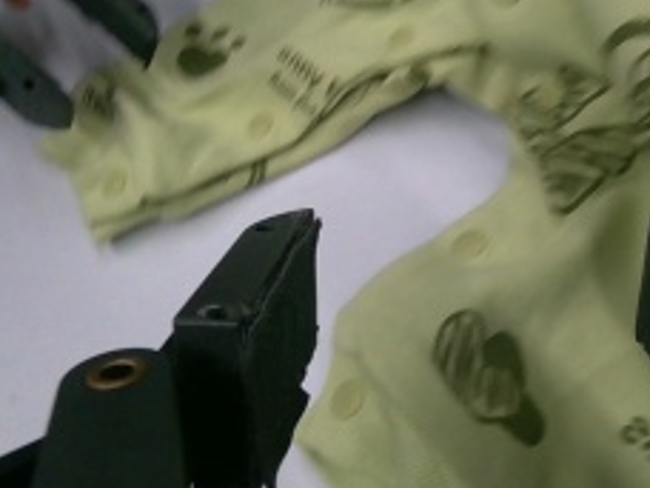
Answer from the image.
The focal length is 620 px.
> Which one's further back, the spot at pixel <126, 38> or the spot at pixel <634, 429>?
spot at pixel <126, 38>
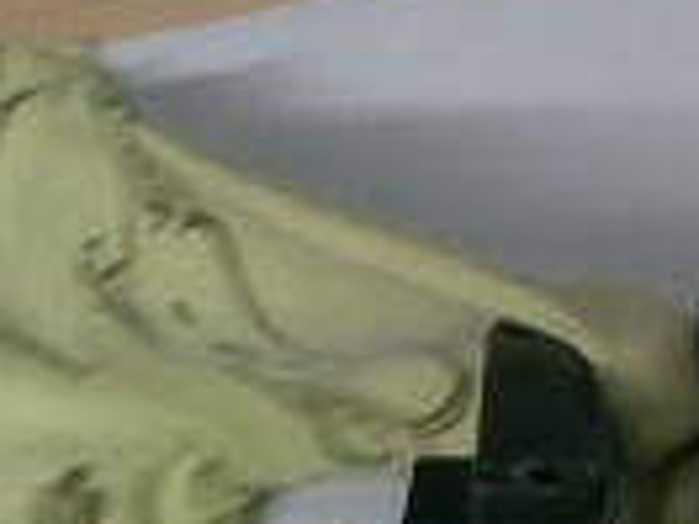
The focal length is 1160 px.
> Which one's further back, the spot at pixel <309, 97> or the spot at pixel <362, 494>?
spot at pixel <309, 97>
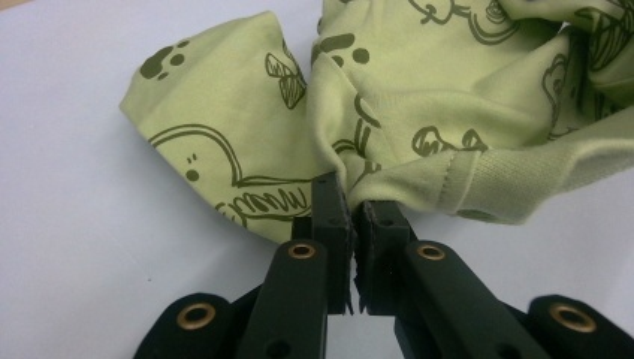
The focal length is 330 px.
> Which one's further back, the spot at pixel <121, 163> or the spot at pixel <35, 35>?
spot at pixel <35, 35>
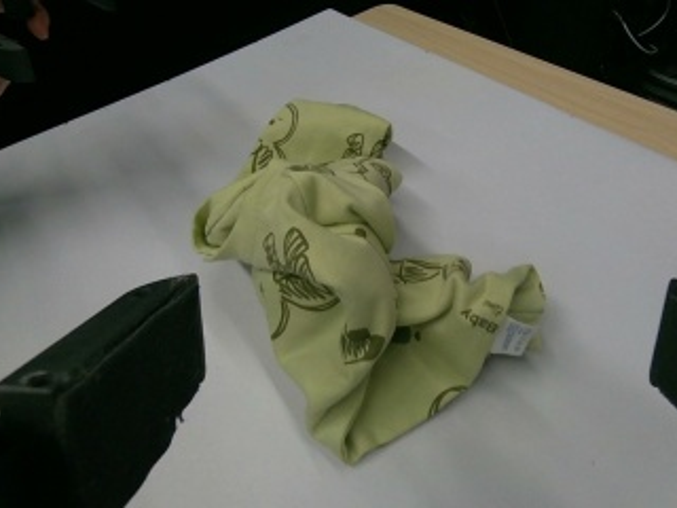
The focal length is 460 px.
> Which one's further back, the spot at pixel <290, 386> or the spot at pixel <117, 187>?
spot at pixel <117, 187>
